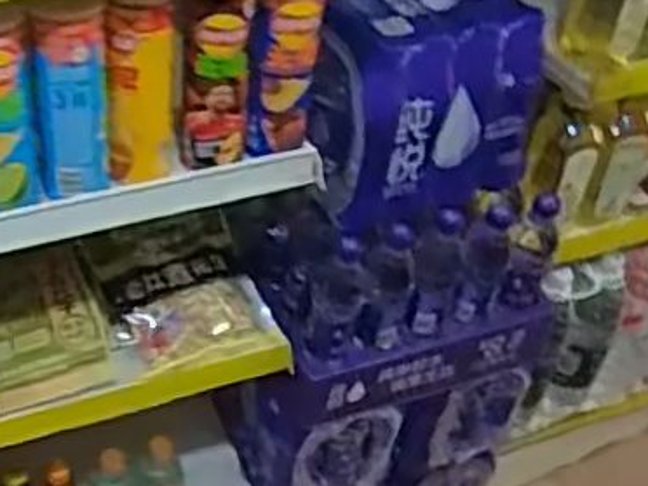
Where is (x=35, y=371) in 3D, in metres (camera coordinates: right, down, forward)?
(-0.331, 0.149, 1.110)

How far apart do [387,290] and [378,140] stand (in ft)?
0.685

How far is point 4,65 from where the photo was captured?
0.810 meters

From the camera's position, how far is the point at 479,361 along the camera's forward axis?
4.466 feet

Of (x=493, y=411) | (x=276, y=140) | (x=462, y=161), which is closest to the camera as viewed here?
(x=276, y=140)

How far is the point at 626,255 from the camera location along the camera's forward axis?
1.527 meters

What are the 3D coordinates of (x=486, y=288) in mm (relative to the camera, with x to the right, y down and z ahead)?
(198, 56, 1292)

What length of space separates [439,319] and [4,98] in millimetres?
659

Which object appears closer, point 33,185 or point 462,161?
point 33,185

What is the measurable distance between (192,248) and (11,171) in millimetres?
407

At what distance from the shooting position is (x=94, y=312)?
114.9cm

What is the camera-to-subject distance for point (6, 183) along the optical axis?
89.0 centimetres

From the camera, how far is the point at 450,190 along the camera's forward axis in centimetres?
120.9

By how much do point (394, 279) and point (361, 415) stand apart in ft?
0.665

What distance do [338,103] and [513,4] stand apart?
0.756 feet

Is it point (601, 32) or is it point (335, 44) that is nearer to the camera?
point (335, 44)

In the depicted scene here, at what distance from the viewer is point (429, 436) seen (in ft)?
4.693

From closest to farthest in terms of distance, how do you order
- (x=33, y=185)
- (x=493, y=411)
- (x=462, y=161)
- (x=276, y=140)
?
(x=33, y=185) → (x=276, y=140) → (x=462, y=161) → (x=493, y=411)

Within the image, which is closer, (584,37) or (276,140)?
(276,140)

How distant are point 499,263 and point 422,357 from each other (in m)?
0.154

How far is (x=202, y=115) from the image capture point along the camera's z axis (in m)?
0.943

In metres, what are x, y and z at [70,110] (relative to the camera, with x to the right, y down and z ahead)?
(-0.226, -0.118, 0.861)

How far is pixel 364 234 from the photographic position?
46.26 inches
